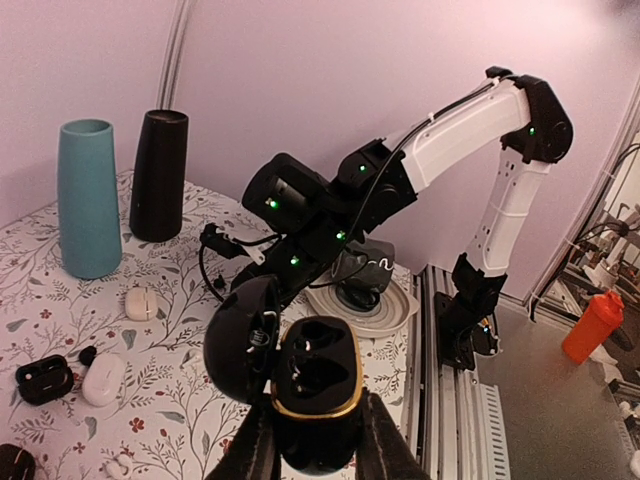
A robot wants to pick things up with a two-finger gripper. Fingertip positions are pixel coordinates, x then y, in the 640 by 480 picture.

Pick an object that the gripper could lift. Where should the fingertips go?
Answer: [[82, 374], [129, 390]]

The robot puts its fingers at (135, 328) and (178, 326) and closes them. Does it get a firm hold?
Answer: No

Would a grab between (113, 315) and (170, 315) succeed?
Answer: Yes

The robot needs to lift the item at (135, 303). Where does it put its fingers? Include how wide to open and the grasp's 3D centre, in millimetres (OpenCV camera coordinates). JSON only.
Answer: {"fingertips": [[118, 308], [164, 308]], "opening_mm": 64, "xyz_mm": [-234, 98, 408]}

